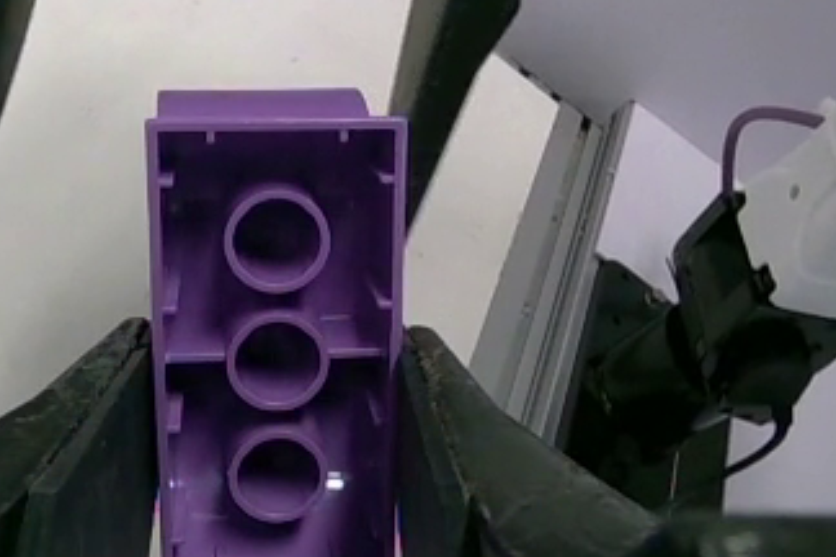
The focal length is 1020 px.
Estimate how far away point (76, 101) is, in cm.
48.9
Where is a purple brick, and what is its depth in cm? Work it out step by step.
Pixel: (274, 197)
Edge pixels: (153, 341), (401, 341)
Apparent size = 401 - 153 = 248 px
Real size ~ 3.2 cm
Depth = focal length * real size / apparent size = 1020 * 3.2 / 248 = 13.2 cm
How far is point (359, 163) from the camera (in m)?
0.135
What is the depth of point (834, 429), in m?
0.656
